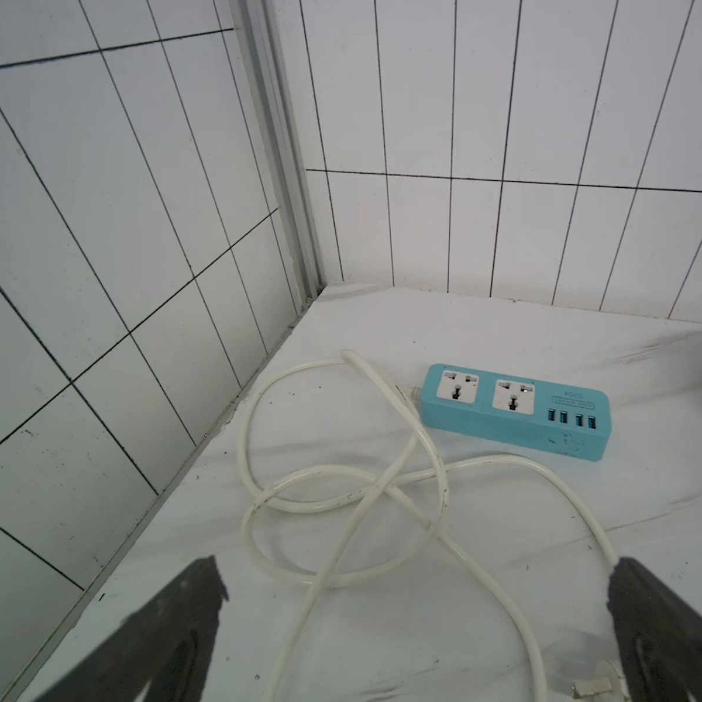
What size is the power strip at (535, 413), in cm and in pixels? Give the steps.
Actual span: about 15.2 cm
Opposite edges: (421, 390), (610, 428)
Apparent span = sqrt((610 - 421)^2 + (428 - 390)^2) = 193 px
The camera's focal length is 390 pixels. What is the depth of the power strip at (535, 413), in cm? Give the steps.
Distance = focal length * actual span / apparent span = 390 * 15.2 / 193 = 30.7 cm
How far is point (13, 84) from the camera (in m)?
0.23
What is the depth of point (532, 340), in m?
0.44
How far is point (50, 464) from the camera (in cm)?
27.6
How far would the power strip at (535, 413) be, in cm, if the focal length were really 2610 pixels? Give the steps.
Distance = focal length * actual span / apparent span = 2610 * 15.2 / 193 = 205.6 cm
